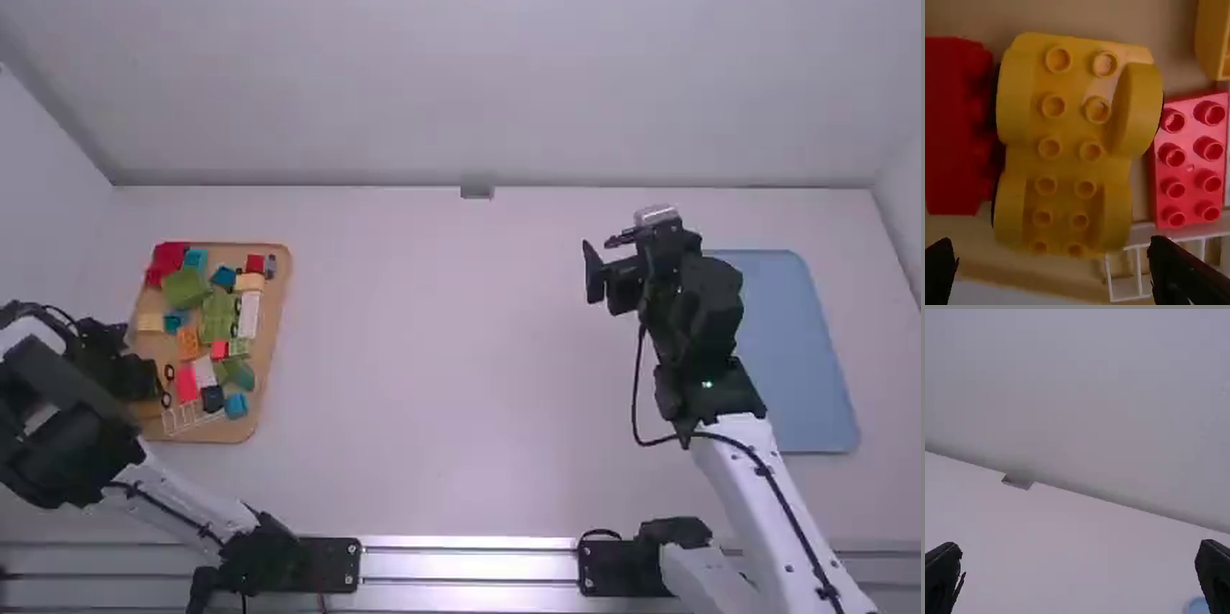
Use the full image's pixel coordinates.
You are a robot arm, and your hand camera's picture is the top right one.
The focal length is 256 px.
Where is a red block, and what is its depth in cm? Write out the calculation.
Pixel: (942, 125)
Opposite edges: (946, 37), (946, 214)
Span in pixels = 214 - 37 = 177 px
Actual span ≈ 6.4 cm
Distance = focal length · actual span / span in pixels = 256 · 6.4 / 177 = 9.3 cm
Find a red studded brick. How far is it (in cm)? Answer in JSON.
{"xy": [1193, 160], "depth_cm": 11.4}
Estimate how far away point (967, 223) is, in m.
0.140
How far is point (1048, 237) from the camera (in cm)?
11.2
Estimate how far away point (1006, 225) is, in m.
0.103
